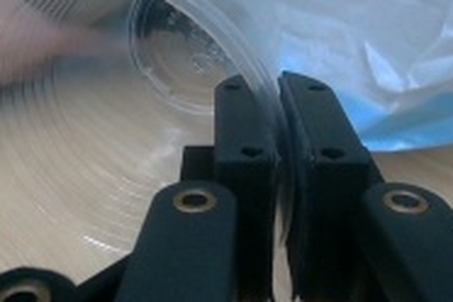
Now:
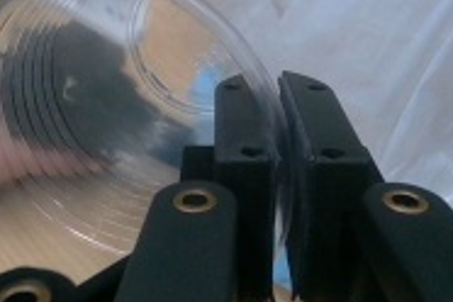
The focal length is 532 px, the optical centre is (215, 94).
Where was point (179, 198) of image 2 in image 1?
on the gripper
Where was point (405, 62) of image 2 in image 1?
out of view
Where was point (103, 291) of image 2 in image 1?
on the gripper
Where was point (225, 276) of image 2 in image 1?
on the gripper
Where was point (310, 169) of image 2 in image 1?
on the gripper
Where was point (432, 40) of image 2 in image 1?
out of view
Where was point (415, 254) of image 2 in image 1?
on the gripper
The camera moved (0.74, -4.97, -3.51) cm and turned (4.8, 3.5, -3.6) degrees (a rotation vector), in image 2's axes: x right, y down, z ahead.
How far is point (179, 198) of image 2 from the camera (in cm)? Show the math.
Same point in image 1: it moves with the camera, so can't triangulate
Estimated depth ≈ 7.4 cm
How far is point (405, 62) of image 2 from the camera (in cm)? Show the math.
Same point in image 1: out of view, so can't triangulate
Estimated depth ≈ 18.7 cm
